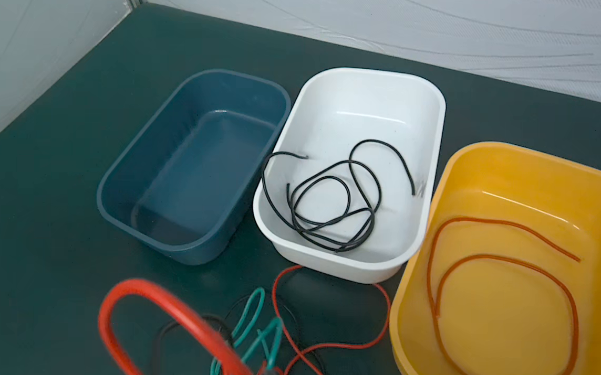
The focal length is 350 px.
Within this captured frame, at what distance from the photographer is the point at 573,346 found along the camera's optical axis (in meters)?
0.339

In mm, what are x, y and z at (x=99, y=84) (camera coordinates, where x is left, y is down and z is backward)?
(358, -172, -584)

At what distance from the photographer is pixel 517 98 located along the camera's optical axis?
51.0 centimetres

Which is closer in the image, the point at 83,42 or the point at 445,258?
the point at 445,258

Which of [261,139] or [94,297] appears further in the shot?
[261,139]

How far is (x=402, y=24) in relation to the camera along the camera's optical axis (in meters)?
0.552

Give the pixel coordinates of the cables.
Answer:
[138, 285]

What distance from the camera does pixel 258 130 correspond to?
49.5 cm

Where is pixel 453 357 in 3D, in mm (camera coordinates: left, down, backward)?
(-133, 143, -337)

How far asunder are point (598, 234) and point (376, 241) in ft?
0.664

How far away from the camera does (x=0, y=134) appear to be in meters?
0.529

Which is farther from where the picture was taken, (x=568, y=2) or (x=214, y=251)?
(x=568, y=2)

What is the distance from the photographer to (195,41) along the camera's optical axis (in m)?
0.634

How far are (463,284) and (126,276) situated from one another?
1.182 ft

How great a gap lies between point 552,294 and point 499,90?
268 mm

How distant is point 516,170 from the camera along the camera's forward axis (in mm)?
394

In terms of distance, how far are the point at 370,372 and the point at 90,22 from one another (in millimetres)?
753

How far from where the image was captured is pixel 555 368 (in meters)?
0.332
